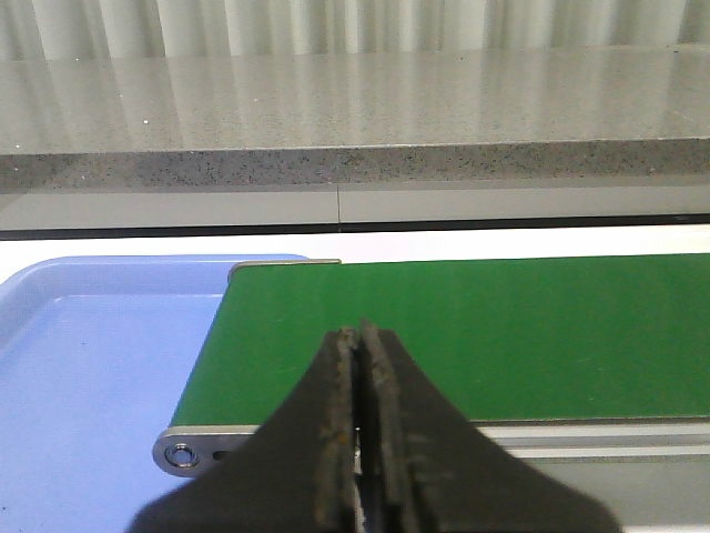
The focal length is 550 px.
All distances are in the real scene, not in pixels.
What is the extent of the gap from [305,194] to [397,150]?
0.11 metres

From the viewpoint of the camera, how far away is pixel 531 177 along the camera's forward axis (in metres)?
0.55

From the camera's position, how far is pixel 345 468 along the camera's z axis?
65mm

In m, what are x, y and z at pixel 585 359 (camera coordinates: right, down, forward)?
(0.119, 0.060, 0.286)

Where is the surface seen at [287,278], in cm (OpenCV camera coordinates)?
(-4.6, 2.3, 36.8)

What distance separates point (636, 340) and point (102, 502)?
301mm

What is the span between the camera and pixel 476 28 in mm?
1007

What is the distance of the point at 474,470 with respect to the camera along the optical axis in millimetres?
63

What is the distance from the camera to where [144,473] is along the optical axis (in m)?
0.31

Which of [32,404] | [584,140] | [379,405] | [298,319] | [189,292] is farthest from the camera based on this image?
[584,140]

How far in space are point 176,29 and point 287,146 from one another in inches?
24.26

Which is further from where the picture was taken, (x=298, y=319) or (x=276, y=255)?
(x=276, y=255)

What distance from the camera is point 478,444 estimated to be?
7.0 cm

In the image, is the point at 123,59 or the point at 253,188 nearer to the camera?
the point at 253,188

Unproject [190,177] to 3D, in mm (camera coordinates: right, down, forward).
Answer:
(-167, -68, 554)

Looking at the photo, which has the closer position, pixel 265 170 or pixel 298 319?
pixel 298 319

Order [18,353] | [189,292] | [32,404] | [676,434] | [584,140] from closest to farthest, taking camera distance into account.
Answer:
[676,434] → [32,404] → [18,353] → [189,292] → [584,140]

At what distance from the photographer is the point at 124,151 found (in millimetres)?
544

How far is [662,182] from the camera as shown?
54.9 cm

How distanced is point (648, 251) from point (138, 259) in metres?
0.47

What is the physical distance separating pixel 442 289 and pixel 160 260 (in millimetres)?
257

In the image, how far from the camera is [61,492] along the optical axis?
306 millimetres

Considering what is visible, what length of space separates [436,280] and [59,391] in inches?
10.48
